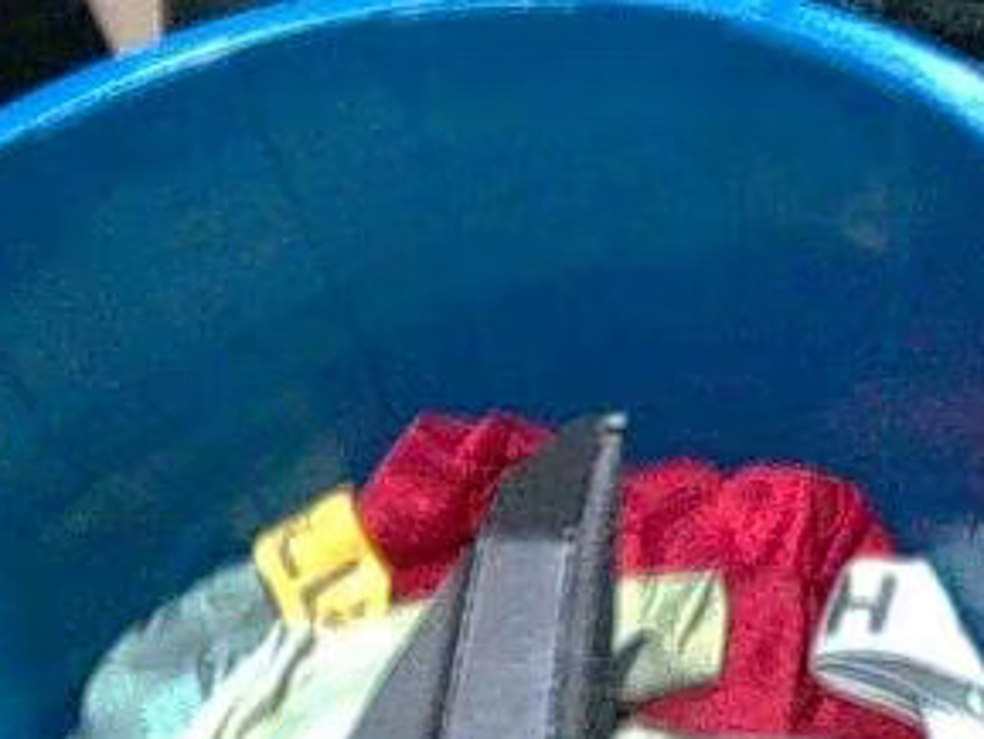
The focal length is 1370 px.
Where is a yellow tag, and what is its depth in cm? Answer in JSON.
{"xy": [318, 567], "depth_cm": 40.1}
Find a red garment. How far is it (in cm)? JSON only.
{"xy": [774, 529], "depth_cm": 35.9}
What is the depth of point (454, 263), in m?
0.38
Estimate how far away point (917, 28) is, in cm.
31.3
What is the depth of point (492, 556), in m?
0.09
